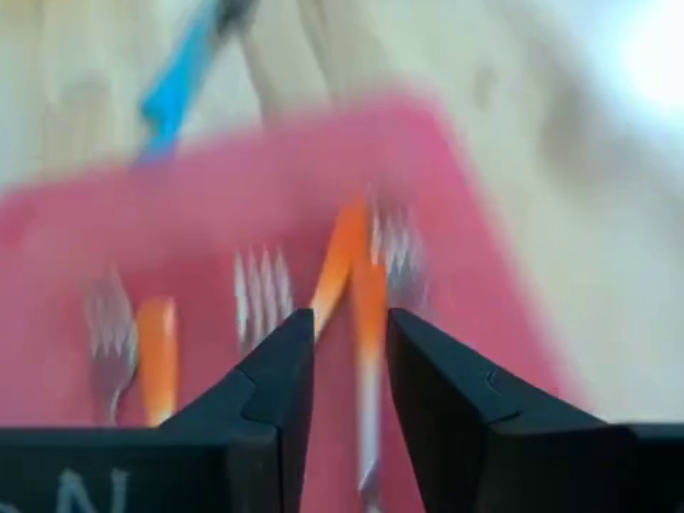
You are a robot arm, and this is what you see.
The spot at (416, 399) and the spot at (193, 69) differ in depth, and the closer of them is the spot at (416, 399).
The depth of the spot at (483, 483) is 6cm.
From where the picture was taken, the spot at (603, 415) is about 19cm away.
